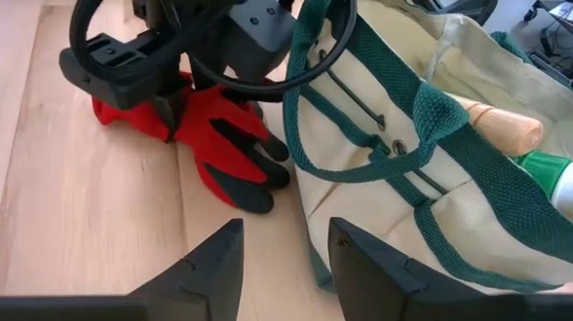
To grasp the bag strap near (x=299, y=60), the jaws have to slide right.
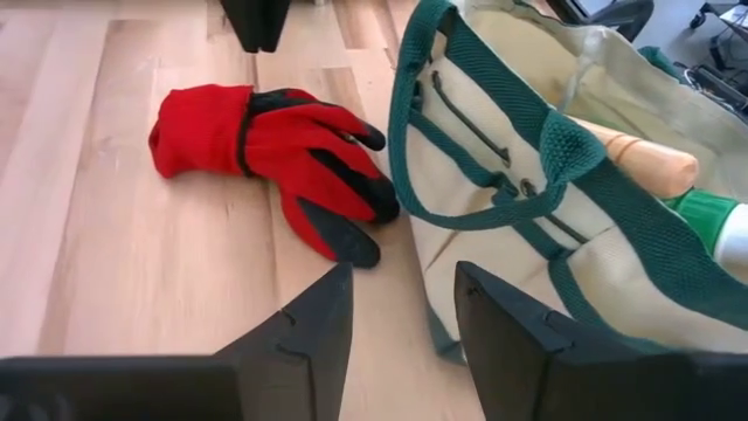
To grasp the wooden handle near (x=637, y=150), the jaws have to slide right.
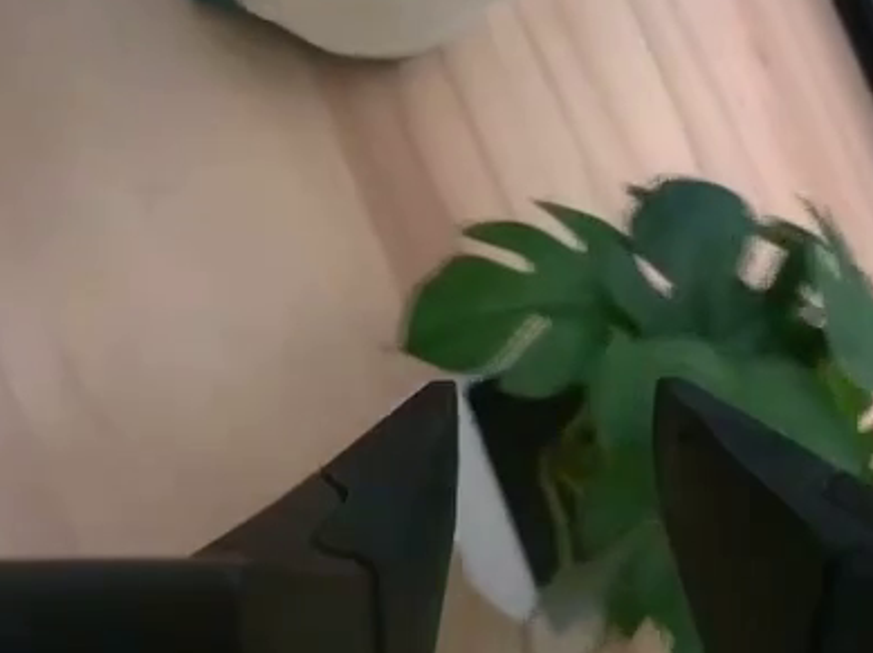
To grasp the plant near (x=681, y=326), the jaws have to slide right.
